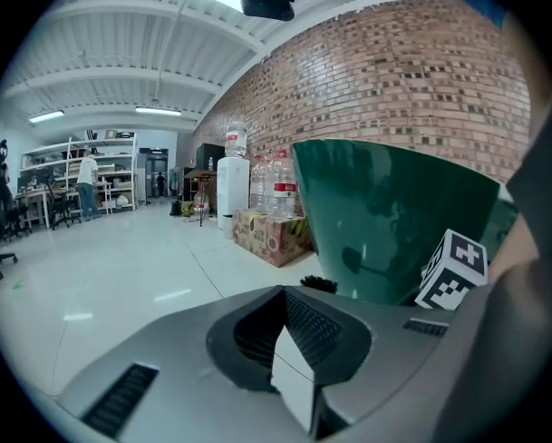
What's the camera's distance to the spot at pixel (323, 148), in inches? Return JSON.
=> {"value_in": 11.1}
What's the camera's distance to the spot at pixel (171, 121), in inches? Return JSON.
=> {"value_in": 118.0}
What's the camera's distance to the spot at pixel (379, 112), in inches? Return JSON.
=> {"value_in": 23.8}
What's the camera's distance to the spot at pixel (228, 206), in inches? Return JSON.
=> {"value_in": 56.0}
What's the camera's distance to the spot at pixel (275, 164), in inches? Return JSON.
=> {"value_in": 38.0}
What's the camera's distance to the spot at pixel (216, 126), in inches? Return JSON.
=> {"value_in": 90.8}
How much distance separates the camera from the spot at pixel (288, 194), in inches? Return JSON.
=> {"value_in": 37.5}
Estimate the real-world distance between the spot at pixel (379, 112) and the spot at pixel (323, 148). Report lengths in inches. Return JSON.
=> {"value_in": 33.2}
